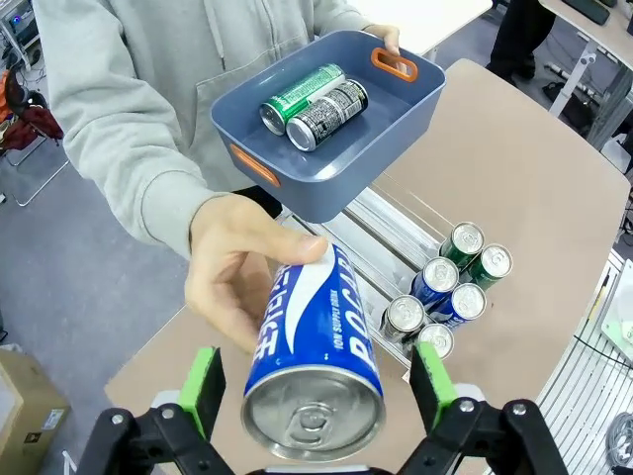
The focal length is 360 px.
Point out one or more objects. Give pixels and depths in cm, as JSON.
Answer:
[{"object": "blue white-lettered metal drink can", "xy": [315, 332], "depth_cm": 12.1}]

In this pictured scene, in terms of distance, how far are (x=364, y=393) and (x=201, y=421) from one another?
5.4 cm

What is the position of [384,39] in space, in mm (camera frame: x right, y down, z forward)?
(96, -293, 458)

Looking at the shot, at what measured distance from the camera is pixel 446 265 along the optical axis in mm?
480

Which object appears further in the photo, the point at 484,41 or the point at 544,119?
the point at 484,41

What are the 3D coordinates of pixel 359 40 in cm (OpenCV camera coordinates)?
(6.3, -30.7, 48.7)

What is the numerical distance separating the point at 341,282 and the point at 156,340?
55.4 cm

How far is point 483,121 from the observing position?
758 millimetres

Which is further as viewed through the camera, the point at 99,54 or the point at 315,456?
the point at 99,54

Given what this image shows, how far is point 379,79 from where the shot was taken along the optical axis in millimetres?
517

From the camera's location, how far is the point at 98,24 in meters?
0.316

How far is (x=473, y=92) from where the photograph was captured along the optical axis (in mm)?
798

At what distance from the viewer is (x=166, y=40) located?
1.293 ft

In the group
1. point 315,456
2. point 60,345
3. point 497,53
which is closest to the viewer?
point 315,456

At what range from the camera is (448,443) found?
7.9 centimetres

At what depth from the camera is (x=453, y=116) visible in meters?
0.766

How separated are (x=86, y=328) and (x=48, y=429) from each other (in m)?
0.579

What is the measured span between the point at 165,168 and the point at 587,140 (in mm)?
2214
